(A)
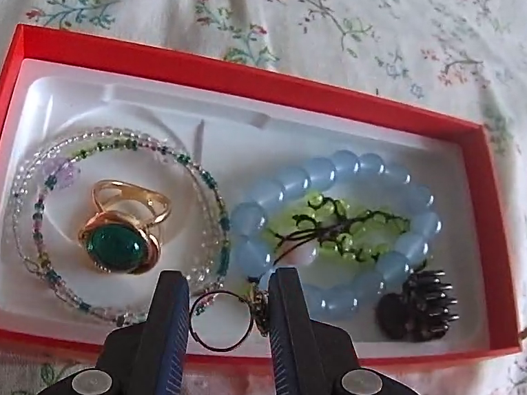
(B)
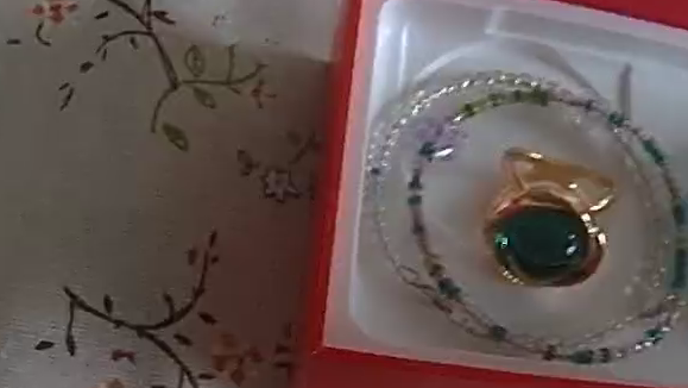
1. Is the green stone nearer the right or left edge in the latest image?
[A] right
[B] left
A
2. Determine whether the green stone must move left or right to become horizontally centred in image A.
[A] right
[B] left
A
